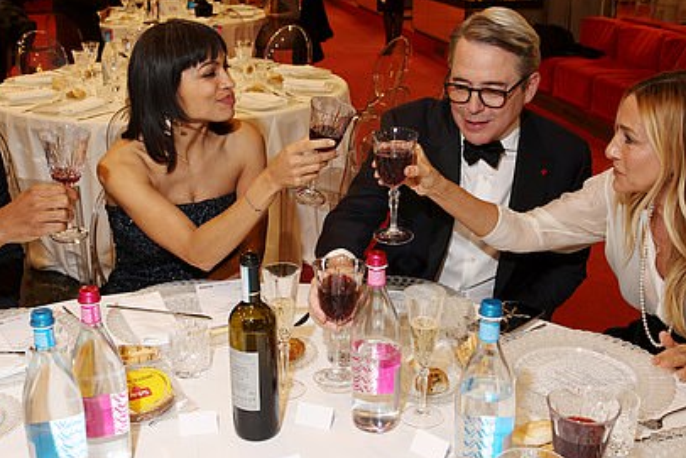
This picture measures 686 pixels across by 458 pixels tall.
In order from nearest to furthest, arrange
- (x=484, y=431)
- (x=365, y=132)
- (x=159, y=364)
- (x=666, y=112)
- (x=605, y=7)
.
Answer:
(x=484, y=431) < (x=159, y=364) < (x=666, y=112) < (x=365, y=132) < (x=605, y=7)

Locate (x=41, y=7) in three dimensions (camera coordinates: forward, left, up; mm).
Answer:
(17057, 6212, 4559)

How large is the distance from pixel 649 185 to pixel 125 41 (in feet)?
15.9

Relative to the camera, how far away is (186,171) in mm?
2875

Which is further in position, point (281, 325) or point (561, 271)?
point (561, 271)

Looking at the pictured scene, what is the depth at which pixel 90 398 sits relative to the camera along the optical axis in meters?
1.41

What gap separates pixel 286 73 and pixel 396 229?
3235 millimetres

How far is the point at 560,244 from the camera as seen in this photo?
2.55m

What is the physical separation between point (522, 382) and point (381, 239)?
93 cm

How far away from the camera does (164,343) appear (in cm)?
186

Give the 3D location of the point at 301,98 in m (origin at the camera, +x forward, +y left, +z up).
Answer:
(4.87, 0.24, 0.75)

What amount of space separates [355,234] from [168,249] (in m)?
0.61

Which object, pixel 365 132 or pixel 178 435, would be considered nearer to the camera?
pixel 178 435

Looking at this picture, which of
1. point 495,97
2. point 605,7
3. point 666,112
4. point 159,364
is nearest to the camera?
point 159,364

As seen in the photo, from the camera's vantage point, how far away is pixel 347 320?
1745 mm

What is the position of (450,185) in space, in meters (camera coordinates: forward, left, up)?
(2.35, -0.30, 0.12)

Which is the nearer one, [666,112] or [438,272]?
[666,112]

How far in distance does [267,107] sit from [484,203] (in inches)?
93.1

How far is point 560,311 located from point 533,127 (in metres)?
1.79

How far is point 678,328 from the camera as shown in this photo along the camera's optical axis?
7.37ft

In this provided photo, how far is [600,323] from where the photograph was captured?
4.18 m

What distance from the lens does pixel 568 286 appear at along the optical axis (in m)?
2.80

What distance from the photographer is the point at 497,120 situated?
2654 millimetres
